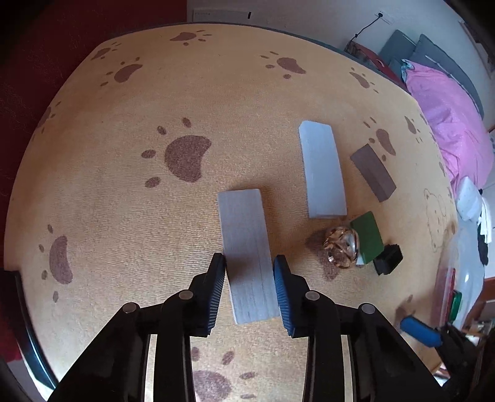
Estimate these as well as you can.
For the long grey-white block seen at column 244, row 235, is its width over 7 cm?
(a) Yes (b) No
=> b
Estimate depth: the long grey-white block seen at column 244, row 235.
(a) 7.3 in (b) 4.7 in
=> b
